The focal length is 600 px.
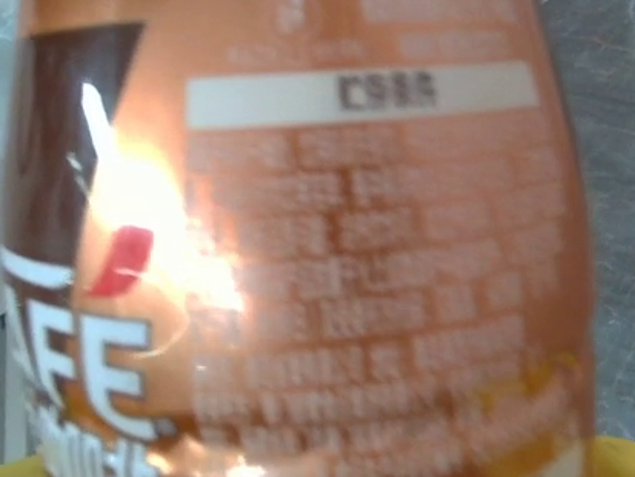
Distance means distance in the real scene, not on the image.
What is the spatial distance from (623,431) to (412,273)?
11.46 inches

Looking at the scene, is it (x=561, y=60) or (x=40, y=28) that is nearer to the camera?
(x=40, y=28)

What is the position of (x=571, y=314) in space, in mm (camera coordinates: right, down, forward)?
(28, 9, 65)

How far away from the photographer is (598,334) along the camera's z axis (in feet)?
1.078

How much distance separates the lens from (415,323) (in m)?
0.057

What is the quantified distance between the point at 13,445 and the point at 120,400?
1.660 feet

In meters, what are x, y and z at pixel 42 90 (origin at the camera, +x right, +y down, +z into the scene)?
(-0.028, -0.015, 0.062)

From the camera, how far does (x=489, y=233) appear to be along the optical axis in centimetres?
6.0

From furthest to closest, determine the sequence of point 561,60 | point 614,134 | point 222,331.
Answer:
point 561,60 > point 614,134 > point 222,331

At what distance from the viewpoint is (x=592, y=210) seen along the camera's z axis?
38.2 cm

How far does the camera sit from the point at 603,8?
0.506 meters

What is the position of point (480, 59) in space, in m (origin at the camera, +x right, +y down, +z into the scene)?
(0.017, -0.018, 0.061)

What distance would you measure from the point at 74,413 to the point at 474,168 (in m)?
0.047

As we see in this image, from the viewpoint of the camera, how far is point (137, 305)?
0.058 metres

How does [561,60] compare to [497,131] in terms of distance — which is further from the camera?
[561,60]

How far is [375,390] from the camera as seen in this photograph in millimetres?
56

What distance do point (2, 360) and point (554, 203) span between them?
0.607 metres

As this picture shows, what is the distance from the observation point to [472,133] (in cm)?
6.0

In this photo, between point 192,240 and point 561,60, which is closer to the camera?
point 192,240

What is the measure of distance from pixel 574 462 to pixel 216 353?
42mm

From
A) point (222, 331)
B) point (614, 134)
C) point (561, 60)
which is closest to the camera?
point (222, 331)

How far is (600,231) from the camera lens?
0.369m

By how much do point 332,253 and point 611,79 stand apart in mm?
469
